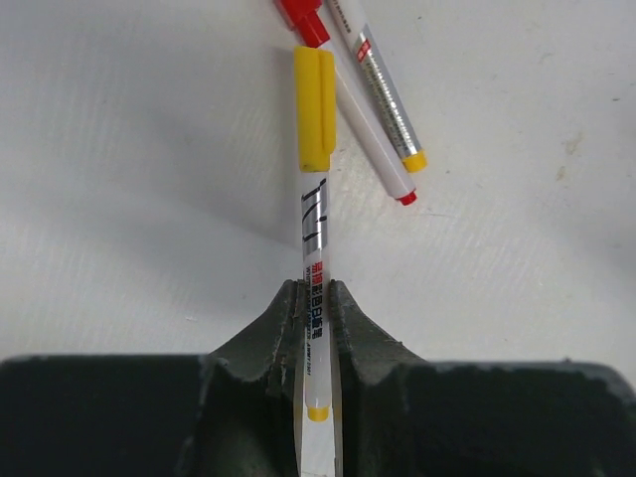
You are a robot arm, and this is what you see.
Query: Tell me the distance from the viewpoint to the spot at pixel 598,99. (in centimetres) Digits only.
Result: 17
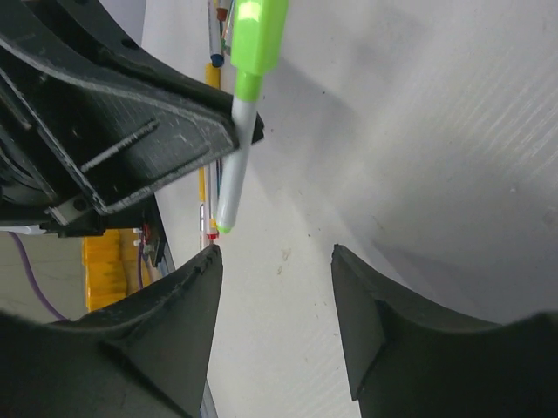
Query: Tell me the distance from the viewpoint to the spot at pixel 206,132. (in centimetres) Digits only.
Result: 12
